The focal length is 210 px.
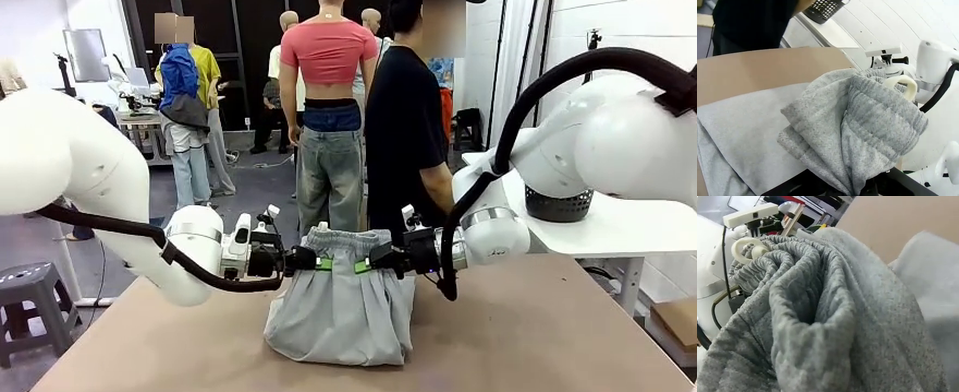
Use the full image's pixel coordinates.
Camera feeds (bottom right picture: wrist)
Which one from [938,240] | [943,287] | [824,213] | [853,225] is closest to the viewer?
[943,287]

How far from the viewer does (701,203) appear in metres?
3.480

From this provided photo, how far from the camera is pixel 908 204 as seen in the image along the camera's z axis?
376mm

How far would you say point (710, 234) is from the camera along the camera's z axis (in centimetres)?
342.8

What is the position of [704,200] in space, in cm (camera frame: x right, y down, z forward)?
(-248.1, -197.9, 352.8)

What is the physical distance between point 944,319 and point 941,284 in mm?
48

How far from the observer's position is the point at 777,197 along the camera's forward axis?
3.495 m

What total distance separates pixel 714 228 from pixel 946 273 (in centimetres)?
408.2

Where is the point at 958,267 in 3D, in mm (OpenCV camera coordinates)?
(154, -34, 217)

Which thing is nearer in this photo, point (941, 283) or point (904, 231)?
point (941, 283)

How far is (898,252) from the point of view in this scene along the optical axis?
1.107 ft

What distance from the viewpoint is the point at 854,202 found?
657mm

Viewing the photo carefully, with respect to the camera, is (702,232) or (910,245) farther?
(702,232)

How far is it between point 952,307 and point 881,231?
0.259 meters

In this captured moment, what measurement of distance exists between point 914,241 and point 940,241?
0.054 metres

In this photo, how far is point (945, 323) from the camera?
201mm

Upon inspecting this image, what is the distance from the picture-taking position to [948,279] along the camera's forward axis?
22.5 centimetres
